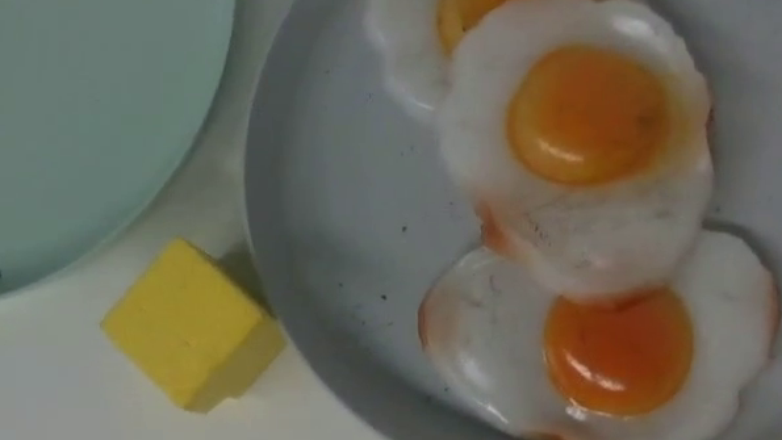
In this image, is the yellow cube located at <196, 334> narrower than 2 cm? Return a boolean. False
